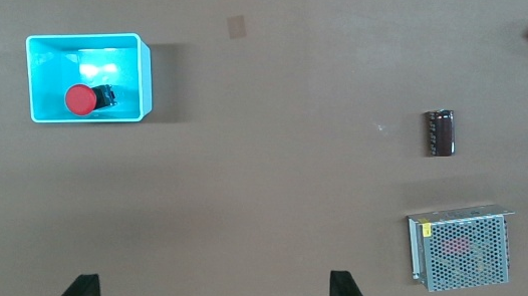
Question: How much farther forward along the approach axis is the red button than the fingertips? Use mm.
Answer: 317 mm

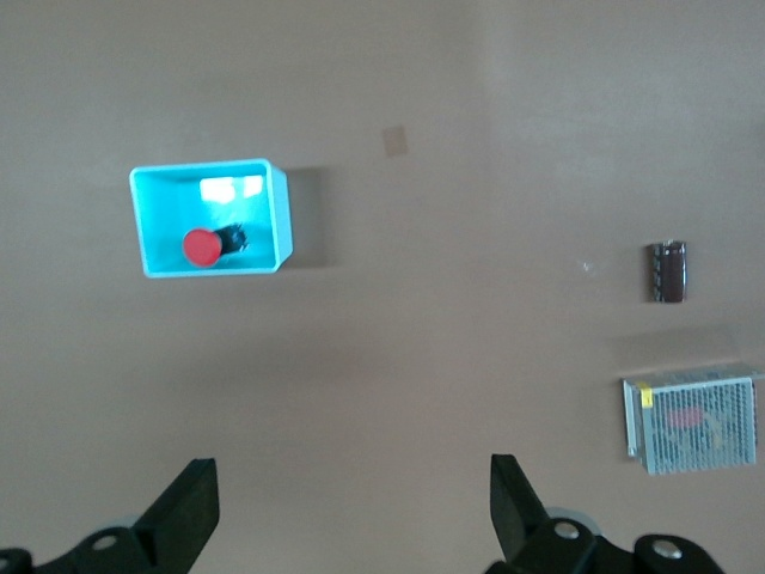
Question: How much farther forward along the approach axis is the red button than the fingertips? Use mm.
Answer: 293 mm

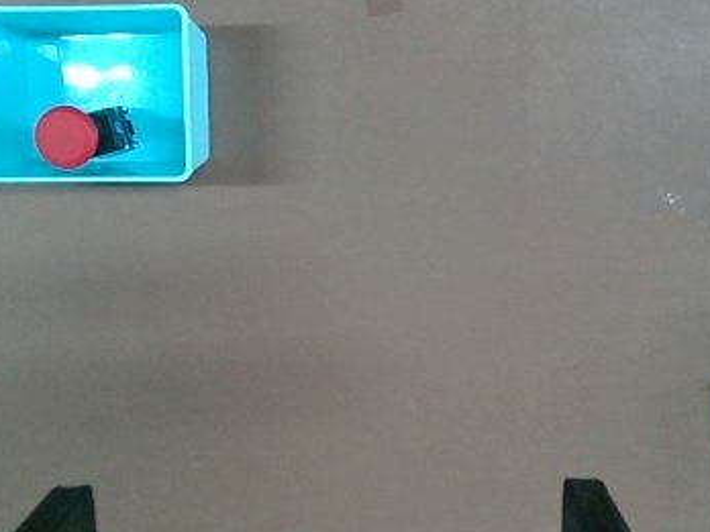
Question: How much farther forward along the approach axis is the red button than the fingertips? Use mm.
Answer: 318 mm

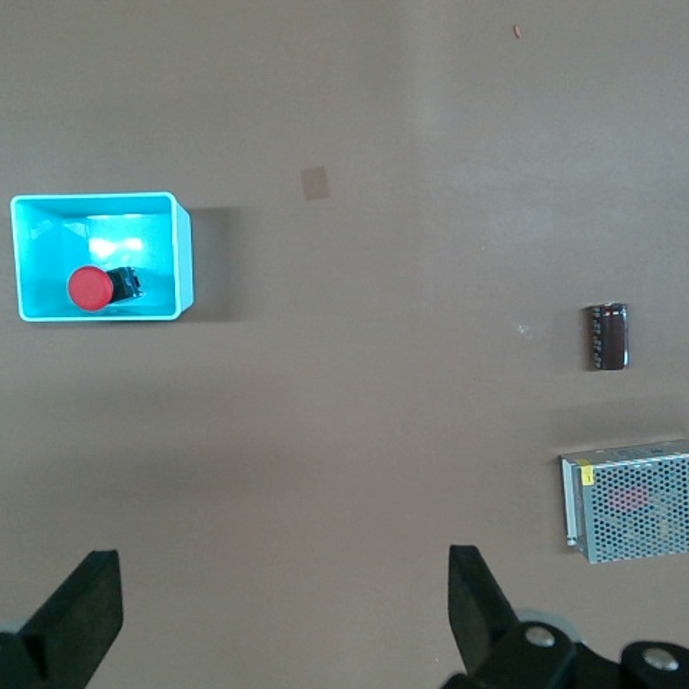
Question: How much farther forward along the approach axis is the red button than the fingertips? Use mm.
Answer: 314 mm

